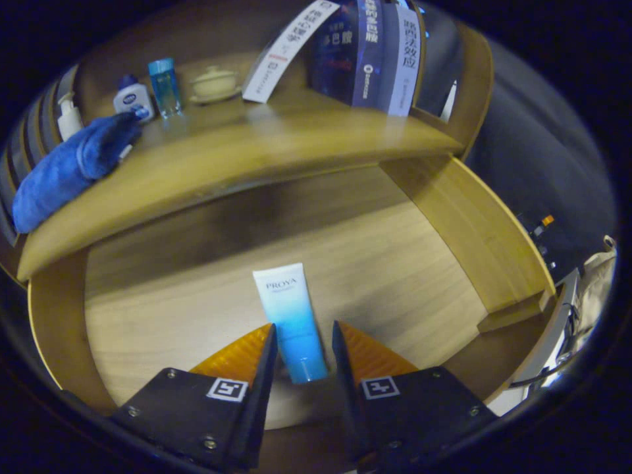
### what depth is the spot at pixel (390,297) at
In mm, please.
around 189 millimetres

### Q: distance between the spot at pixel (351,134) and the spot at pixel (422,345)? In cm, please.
around 22.6 centimetres

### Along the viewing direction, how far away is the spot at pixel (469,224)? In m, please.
around 0.197 metres

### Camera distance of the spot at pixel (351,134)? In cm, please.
around 16.7 centimetres

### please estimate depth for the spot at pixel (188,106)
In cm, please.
around 24.9 centimetres

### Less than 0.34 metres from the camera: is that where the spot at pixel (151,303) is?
yes

